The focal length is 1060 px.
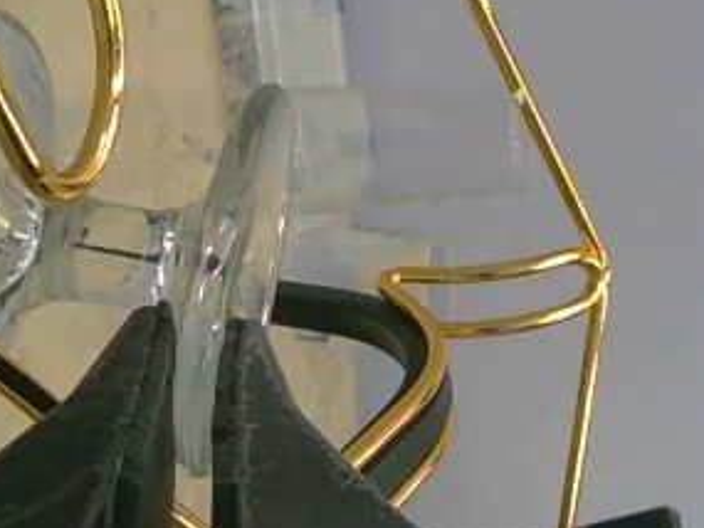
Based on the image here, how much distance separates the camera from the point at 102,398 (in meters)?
0.107

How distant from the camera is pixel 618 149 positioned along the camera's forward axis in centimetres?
94.5

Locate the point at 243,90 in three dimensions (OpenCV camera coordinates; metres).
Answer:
(-0.076, -0.121, 0.726)

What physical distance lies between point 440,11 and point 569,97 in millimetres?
144

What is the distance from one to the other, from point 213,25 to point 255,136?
58.1 cm

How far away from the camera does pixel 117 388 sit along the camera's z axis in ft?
0.359

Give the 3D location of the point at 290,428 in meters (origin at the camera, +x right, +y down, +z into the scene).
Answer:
(-0.006, 0.015, 0.102)

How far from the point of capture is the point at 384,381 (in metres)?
1.042

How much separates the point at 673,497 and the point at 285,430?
2.985ft

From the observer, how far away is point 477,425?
997mm

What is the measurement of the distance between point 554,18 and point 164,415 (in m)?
0.900

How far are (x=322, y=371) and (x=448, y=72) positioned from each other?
0.999ft

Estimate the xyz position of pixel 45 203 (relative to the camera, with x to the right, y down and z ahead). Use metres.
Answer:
(-0.042, -0.008, 0.143)

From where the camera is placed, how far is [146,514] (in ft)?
0.294

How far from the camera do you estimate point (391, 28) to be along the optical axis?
1.004 m

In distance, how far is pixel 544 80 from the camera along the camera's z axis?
960mm

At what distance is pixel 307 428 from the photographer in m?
0.102
